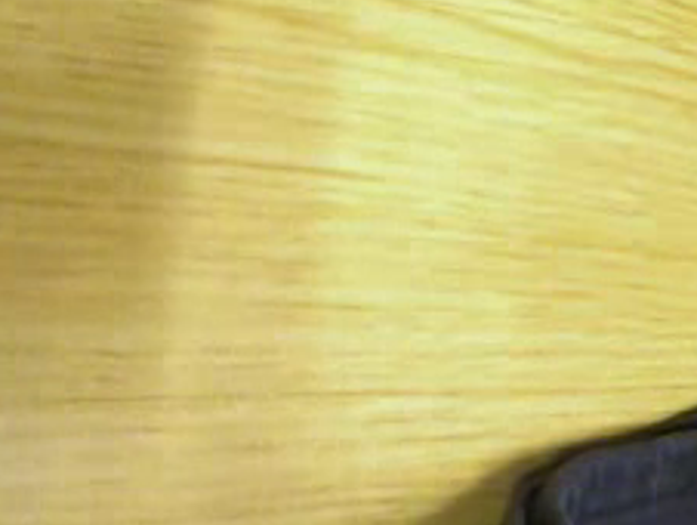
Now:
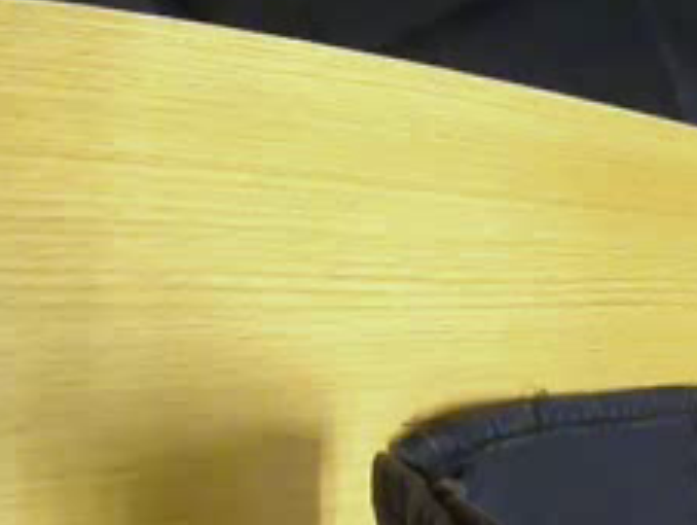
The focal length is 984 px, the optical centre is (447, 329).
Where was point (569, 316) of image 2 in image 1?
out of view
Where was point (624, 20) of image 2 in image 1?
out of view
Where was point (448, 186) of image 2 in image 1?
out of view
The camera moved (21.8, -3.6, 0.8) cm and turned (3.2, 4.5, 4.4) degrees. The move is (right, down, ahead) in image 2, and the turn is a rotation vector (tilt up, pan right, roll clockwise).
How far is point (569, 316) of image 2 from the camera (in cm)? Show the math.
Match in image 1: out of view, so can't triangulate
Depth by eye ≈ 39.8 cm
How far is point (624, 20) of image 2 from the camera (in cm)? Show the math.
Match in image 1: out of view, so can't triangulate
Depth by eye ≈ 70.9 cm
